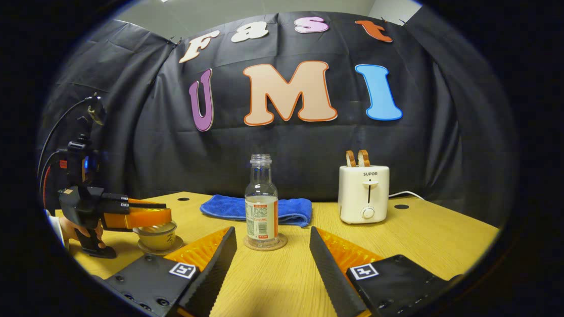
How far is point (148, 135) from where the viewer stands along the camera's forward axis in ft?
2.55

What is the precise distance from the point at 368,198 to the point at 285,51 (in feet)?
2.54

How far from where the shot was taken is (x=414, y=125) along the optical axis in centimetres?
46.4

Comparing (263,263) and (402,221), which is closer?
(263,263)

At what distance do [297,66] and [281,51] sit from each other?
0.532 ft

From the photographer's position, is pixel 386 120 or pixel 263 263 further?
pixel 386 120

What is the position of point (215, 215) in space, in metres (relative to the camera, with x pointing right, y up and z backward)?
(-0.193, -0.188, -0.412)

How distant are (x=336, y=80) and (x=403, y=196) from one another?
0.60 meters

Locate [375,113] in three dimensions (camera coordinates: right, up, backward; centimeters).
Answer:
(35.3, 19.5, -51.2)

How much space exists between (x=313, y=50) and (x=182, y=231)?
3.023 feet

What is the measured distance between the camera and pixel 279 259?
22.4cm

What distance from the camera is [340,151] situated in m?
0.56

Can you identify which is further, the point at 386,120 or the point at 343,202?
the point at 386,120

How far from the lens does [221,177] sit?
694 mm

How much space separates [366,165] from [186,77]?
109.0 cm

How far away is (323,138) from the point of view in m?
0.57

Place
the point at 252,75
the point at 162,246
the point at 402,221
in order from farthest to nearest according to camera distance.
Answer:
the point at 252,75
the point at 402,221
the point at 162,246

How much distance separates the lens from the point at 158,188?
780 millimetres

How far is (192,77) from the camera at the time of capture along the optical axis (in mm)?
744

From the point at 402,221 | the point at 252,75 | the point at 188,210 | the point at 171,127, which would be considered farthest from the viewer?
the point at 171,127

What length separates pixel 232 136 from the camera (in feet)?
2.18

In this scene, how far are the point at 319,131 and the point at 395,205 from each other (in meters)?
0.42

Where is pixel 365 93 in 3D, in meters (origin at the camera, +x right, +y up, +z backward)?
(0.329, 0.294, -0.524)
